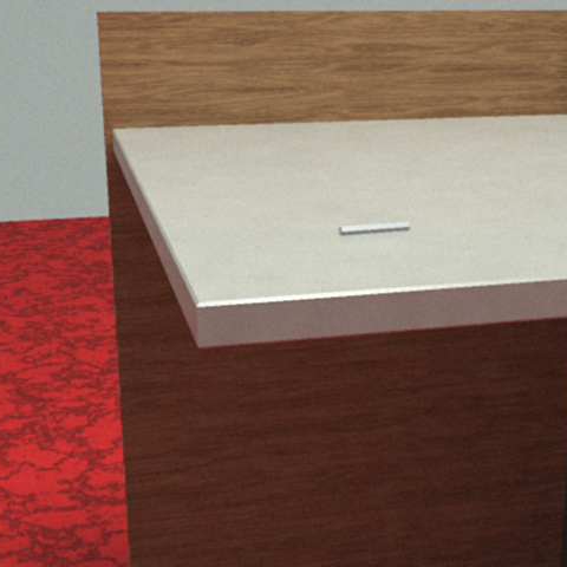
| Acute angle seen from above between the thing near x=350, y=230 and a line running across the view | 16° |
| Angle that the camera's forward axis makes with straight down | 74° |
